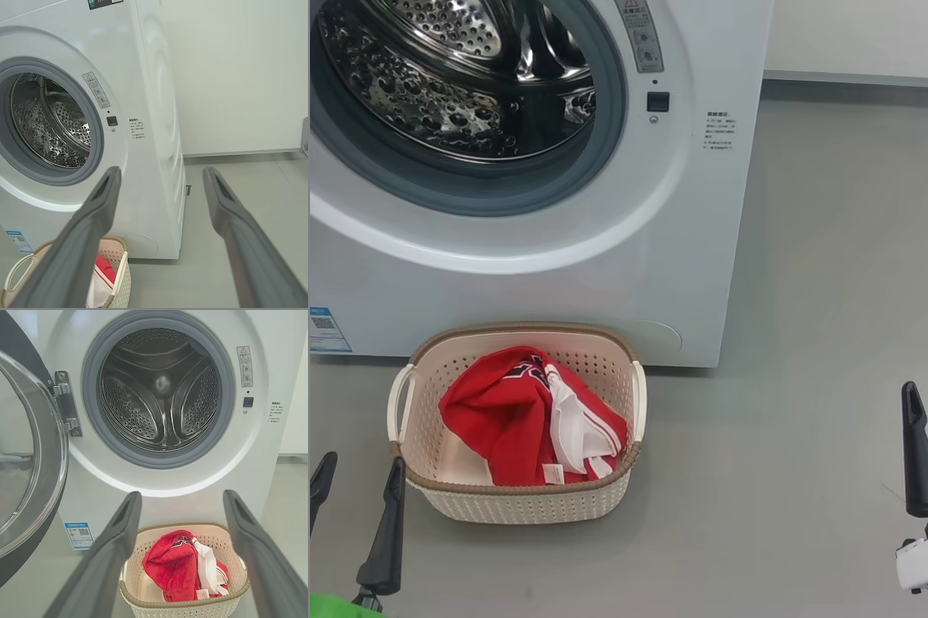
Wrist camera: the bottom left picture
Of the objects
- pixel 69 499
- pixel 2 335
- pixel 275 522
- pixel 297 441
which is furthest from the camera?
pixel 297 441

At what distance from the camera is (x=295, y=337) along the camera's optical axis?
36.4 centimetres

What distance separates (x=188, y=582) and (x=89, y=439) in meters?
0.394

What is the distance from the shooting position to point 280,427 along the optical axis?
1.474 ft

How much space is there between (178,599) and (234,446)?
1.208 feet

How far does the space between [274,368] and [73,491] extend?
21.21 inches

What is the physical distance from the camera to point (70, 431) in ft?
1.613

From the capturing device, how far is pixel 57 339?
410 millimetres

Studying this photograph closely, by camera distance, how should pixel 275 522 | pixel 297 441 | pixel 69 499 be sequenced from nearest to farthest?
pixel 69 499, pixel 275 522, pixel 297 441

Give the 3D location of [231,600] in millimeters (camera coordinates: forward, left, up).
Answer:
(395, -158, -281)

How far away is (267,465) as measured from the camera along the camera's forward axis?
49.6cm

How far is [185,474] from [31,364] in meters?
0.374

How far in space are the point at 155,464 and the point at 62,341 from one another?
1.014ft

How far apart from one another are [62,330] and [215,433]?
0.360 m

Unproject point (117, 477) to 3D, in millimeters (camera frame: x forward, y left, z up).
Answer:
(537, 89, -35)

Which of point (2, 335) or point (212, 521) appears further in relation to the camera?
point (212, 521)

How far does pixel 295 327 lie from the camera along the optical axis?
14.02 inches

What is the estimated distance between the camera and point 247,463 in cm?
50.1

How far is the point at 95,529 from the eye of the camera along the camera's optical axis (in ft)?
2.001

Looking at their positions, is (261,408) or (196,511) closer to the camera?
(261,408)

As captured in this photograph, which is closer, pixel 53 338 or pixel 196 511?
pixel 53 338

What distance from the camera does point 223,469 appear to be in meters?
0.515

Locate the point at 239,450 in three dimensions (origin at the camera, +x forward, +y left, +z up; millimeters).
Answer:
(485, -207, 32)
